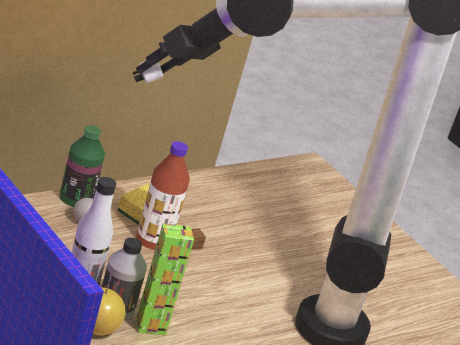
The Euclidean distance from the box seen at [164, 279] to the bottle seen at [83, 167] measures 1.2 ft.
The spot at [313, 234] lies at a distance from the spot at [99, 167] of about 1.5 ft.
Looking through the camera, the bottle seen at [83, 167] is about 8.5 ft away.
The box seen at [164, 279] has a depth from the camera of 7.6 ft.
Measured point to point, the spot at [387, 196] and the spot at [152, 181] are 1.5 ft apart.
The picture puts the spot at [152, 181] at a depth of 8.3 ft.
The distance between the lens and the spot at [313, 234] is 9.1 ft.
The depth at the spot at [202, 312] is 8.1 ft.
